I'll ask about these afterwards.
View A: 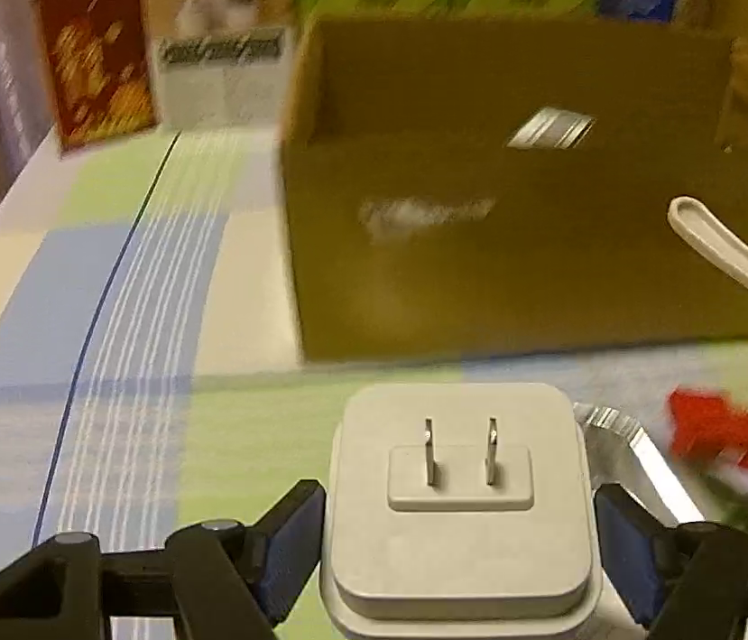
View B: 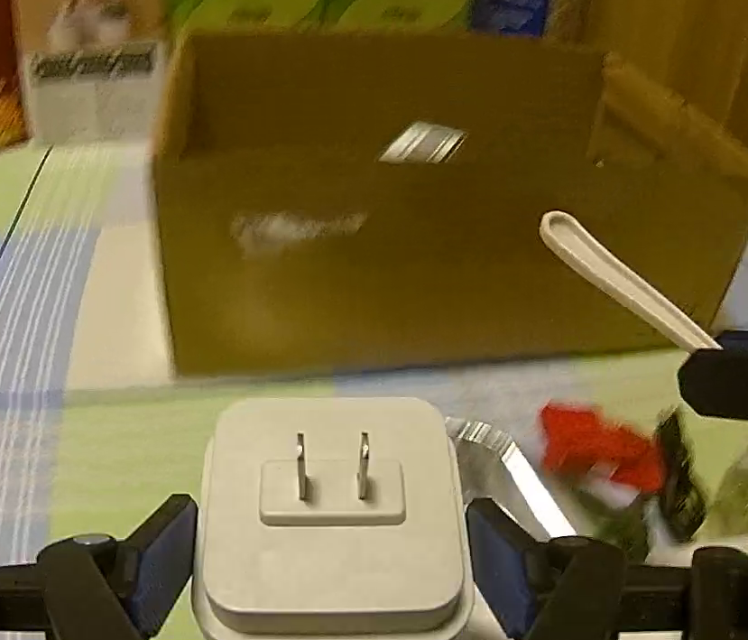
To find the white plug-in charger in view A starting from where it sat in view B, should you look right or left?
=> right
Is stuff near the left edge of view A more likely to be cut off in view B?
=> yes
